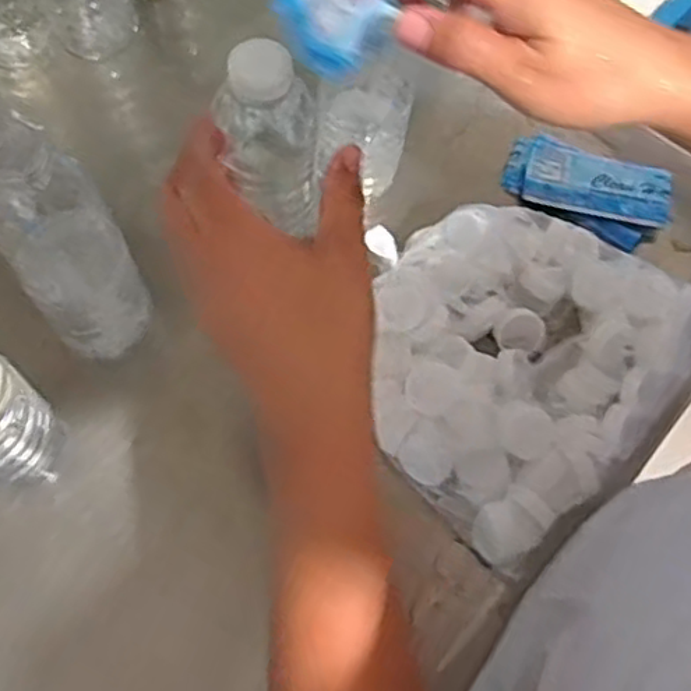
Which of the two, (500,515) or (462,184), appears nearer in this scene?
(500,515)

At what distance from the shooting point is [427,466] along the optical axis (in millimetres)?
489

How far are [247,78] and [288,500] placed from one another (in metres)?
0.193

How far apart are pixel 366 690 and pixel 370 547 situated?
0.168 feet

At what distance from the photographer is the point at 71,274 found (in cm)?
42.6

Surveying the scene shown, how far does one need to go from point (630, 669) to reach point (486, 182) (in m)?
0.383

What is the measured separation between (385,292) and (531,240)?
10.8 cm

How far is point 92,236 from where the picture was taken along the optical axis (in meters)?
0.431

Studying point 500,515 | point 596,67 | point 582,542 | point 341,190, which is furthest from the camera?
point 500,515

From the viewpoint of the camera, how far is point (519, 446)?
1.606 feet

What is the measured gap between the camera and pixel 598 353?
1.675ft

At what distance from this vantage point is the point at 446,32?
0.987ft

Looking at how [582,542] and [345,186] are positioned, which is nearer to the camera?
[345,186]

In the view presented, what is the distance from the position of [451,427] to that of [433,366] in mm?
37

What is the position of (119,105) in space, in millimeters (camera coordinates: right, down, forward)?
(-193, -205, 657)

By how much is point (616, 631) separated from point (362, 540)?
3.75 inches

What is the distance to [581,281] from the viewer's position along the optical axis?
1.769 feet

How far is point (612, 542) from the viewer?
1.232ft

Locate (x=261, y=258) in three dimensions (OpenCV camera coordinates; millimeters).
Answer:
(-33, -35, 312)

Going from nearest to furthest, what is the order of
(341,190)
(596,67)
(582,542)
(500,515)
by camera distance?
(596,67) → (341,190) → (582,542) → (500,515)

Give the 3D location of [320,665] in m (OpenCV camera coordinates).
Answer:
(-0.010, 0.115, 0.312)

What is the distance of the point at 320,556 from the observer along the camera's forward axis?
0.313 m
